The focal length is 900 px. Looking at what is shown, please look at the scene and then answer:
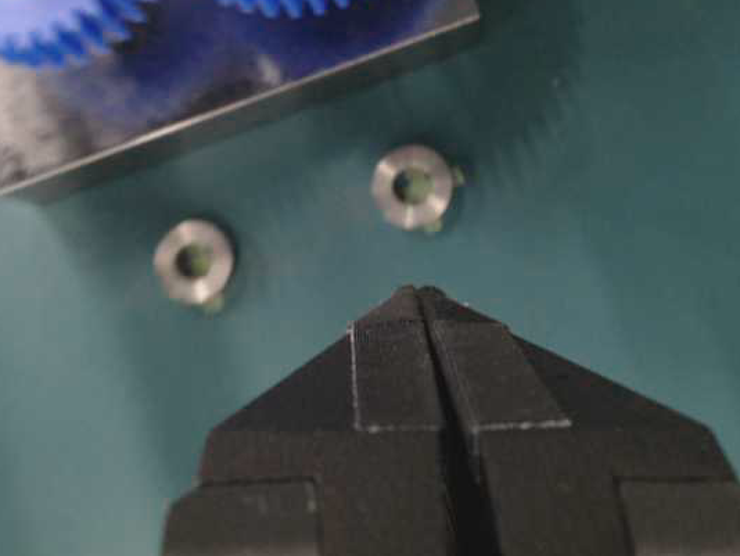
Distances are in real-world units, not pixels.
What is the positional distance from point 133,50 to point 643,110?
0.149 metres

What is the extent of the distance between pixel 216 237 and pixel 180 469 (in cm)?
7.1

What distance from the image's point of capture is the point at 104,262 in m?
0.281

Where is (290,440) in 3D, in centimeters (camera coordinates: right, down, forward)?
(-0.8, 1.6, 8.7)

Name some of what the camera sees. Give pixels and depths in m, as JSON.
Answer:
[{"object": "grey block", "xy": [203, 94], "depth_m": 0.257}]

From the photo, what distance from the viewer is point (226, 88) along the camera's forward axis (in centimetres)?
25.6

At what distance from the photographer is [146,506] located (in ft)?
0.902

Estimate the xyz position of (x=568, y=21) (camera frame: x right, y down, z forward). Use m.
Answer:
(0.059, -0.076, 0.268)

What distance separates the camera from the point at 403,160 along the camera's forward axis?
26.7 centimetres

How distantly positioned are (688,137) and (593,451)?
197mm

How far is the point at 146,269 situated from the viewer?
0.917 feet

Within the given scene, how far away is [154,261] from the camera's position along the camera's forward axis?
0.279 metres

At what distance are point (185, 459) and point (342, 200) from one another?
0.303 feet

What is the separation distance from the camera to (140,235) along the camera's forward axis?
0.280 m

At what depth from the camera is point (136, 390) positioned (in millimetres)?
277
